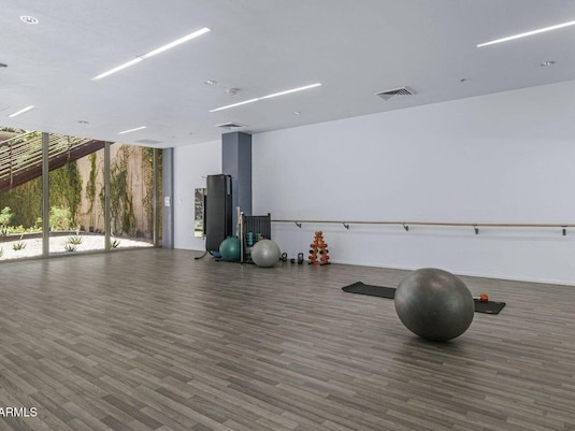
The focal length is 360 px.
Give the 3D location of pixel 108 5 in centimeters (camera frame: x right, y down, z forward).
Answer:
(-166, -194, 347)

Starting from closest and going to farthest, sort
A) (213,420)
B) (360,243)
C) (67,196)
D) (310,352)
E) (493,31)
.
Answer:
(213,420)
(310,352)
(493,31)
(360,243)
(67,196)

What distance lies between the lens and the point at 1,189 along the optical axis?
8.58 m

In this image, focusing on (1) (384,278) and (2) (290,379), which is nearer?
(2) (290,379)

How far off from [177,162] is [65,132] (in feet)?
9.59

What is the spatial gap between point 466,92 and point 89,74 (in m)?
5.77

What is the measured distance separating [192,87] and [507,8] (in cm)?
431

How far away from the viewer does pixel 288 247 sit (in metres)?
8.72

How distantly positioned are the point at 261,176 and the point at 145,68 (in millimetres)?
4453

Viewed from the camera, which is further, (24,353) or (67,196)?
(67,196)

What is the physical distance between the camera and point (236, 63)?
4800mm

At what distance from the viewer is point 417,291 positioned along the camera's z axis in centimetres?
312

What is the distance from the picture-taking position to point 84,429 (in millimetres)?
2041

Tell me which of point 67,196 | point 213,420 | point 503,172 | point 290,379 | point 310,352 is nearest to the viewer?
point 213,420

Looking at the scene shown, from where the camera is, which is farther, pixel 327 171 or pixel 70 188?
pixel 70 188

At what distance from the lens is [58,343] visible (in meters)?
3.36

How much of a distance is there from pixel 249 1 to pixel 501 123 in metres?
4.60

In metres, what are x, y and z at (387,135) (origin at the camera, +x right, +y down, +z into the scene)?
(1.98, -1.57, 7.02)

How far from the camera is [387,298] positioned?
4.75 metres

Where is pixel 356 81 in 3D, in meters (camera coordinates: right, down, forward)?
(1.04, -2.02, 5.39)

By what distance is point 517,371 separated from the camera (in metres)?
2.55

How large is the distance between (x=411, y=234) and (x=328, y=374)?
468 centimetres

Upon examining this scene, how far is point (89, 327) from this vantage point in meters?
3.80
